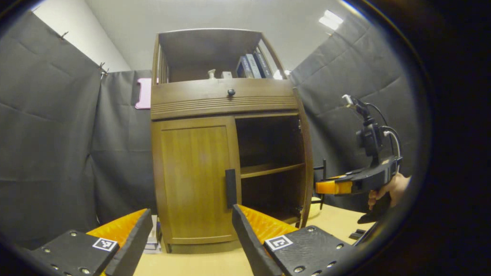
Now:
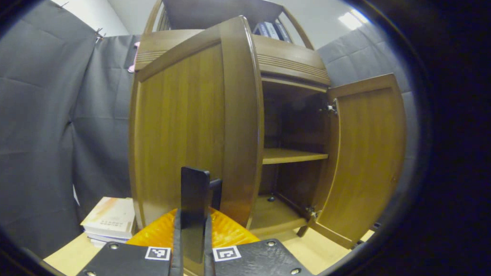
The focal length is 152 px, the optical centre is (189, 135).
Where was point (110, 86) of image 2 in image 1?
[121, 121]
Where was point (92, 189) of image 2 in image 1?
[112, 210]
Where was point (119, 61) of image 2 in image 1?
[126, 98]
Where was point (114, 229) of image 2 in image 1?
hidden
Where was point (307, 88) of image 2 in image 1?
[279, 116]
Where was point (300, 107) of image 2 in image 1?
[281, 128]
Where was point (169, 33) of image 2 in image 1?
[172, 85]
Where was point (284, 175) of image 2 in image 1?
[277, 185]
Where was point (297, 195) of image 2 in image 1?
[289, 201]
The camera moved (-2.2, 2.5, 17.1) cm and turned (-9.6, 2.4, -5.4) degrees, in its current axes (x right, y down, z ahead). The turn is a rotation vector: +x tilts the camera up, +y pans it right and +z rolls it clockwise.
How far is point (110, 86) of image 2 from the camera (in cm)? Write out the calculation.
In image 1: (121, 121)
Lens distortion: too large to triangulate
Estimated depth ~ 96.2 cm
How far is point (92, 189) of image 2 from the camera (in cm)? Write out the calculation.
In image 1: (112, 210)
Lens distortion: too large to triangulate
Estimated depth ~ 81.4 cm
